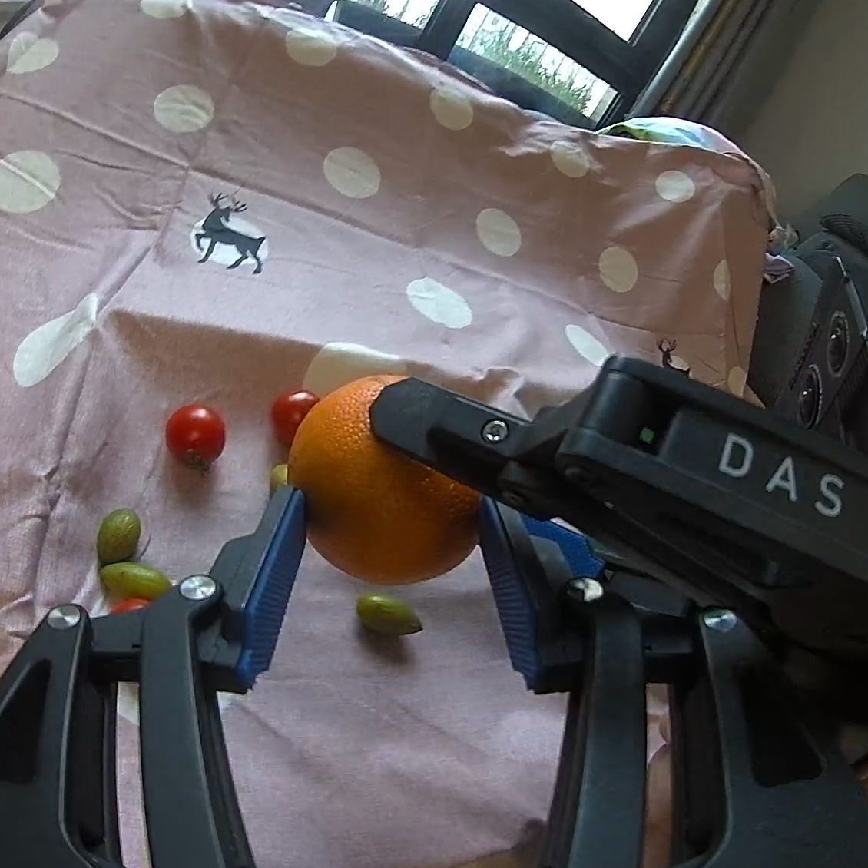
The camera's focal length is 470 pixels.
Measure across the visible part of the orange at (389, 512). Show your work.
Physical span ≈ 5.6 cm
Endpoints: (318, 403), (432, 577)
Span in the image = √((432 − 318)² + (577 − 403)²) = 208 px
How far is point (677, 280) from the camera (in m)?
0.59
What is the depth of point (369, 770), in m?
0.14
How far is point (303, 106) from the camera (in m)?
0.45
